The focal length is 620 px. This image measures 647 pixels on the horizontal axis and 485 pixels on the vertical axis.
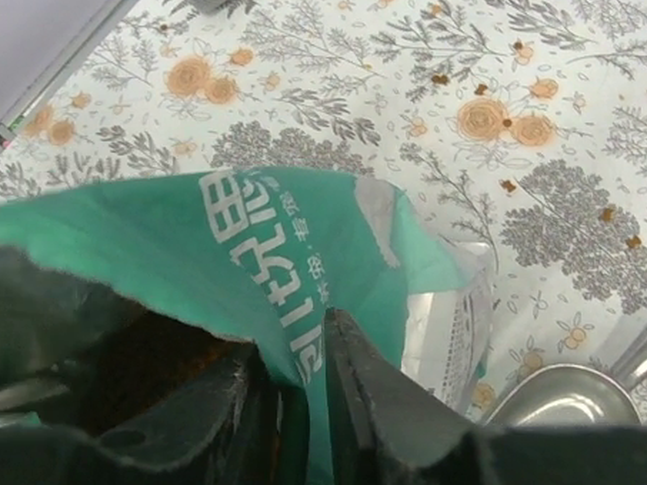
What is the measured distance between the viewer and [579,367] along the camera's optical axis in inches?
16.87

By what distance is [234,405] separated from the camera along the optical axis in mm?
90

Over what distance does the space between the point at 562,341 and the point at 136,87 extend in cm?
45.1

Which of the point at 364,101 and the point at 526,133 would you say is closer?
the point at 526,133

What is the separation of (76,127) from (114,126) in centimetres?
4.4

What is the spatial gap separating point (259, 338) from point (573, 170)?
1.355ft

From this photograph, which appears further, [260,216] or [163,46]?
[163,46]

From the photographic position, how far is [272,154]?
0.546 meters

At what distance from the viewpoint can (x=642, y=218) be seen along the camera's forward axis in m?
0.457

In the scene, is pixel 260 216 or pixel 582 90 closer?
pixel 260 216

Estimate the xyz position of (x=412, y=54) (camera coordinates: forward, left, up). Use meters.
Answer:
(0.548, -0.078, 0.165)

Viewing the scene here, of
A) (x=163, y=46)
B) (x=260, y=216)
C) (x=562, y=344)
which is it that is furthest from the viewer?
(x=163, y=46)

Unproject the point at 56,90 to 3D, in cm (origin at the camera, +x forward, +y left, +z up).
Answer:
(63.4, 27.8, 15.9)

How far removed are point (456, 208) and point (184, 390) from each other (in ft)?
1.375

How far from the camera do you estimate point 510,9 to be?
54.0 centimetres

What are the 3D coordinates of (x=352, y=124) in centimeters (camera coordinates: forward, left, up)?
(53.8, -2.4, 10.2)

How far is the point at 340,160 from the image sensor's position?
0.528 meters

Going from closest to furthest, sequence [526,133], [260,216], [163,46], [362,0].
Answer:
[260,216] → [526,133] → [362,0] → [163,46]

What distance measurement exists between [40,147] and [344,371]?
0.593 metres

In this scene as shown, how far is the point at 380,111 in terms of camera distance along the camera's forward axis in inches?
21.09

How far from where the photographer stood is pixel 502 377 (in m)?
0.443

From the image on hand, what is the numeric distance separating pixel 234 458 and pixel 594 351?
40.6cm

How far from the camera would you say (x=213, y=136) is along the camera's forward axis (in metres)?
0.567
